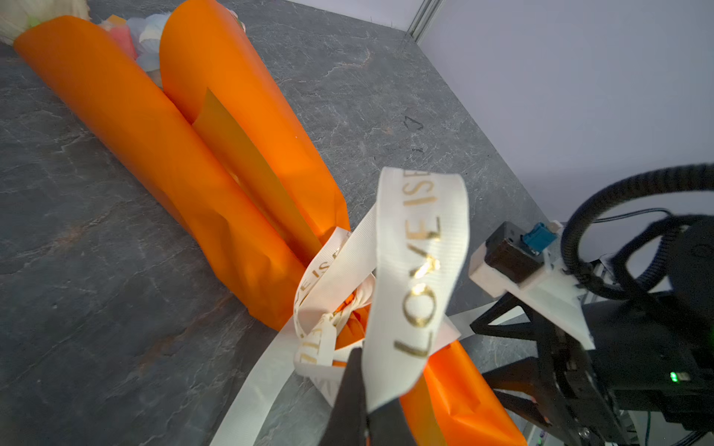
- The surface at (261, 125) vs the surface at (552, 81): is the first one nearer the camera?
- yes
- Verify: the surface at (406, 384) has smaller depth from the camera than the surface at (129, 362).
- yes
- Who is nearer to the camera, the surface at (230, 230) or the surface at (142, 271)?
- the surface at (230, 230)
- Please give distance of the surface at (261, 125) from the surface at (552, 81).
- Somewhere around 0.647 m.
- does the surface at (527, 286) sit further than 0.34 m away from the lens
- no
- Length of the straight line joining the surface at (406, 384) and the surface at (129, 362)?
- Looks like 0.198 m.
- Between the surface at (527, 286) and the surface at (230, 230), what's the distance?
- Around 0.203 m, point to point.
